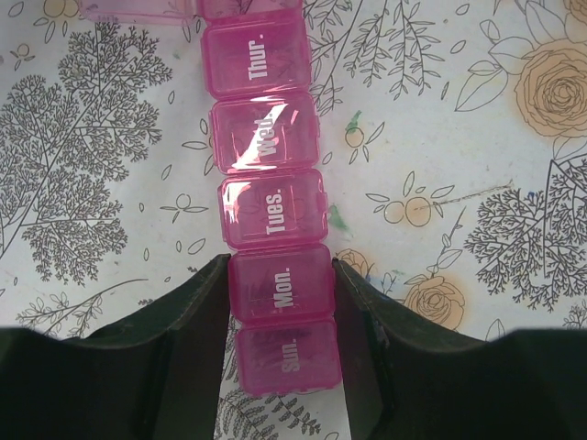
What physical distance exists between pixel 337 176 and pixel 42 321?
15.1 cm

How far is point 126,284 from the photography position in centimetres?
16.2

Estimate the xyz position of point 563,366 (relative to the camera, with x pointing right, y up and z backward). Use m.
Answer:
(0.025, -0.013, -0.032)

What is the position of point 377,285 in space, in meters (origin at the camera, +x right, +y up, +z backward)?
(0.040, -0.027, -0.156)

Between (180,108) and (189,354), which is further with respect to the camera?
(180,108)

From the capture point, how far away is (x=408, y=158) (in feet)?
0.501

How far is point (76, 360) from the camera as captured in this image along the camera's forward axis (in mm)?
44

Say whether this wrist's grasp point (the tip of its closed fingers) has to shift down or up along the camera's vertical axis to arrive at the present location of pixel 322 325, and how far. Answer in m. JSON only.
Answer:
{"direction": "down", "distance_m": 0.021}

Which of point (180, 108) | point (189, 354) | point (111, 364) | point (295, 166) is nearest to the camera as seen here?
point (111, 364)

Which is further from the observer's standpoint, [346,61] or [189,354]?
[346,61]

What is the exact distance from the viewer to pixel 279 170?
0.135 m

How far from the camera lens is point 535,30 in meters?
0.147

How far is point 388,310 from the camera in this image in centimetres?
9.0

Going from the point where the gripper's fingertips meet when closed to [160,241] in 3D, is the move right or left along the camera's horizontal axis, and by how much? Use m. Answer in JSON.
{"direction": "left", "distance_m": 0.055}

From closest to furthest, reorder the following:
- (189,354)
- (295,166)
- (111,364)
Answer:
(111,364)
(189,354)
(295,166)

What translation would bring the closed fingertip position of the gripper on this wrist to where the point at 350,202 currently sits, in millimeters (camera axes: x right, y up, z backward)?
(29, 27, -6)

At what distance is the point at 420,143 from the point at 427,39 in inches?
1.71

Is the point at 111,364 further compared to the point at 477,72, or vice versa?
the point at 477,72

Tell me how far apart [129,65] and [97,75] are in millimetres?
15

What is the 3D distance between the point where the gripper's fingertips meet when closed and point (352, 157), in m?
0.055

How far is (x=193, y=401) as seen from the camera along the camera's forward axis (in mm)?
88

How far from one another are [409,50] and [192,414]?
0.508 ft

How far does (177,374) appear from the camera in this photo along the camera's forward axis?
2.95 inches

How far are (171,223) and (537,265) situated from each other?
160 millimetres

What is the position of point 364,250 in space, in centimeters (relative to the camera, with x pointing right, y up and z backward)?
(3.4, -1.2, -15.6)

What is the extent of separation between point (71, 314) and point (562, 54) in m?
0.242

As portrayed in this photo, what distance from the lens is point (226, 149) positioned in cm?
13.4
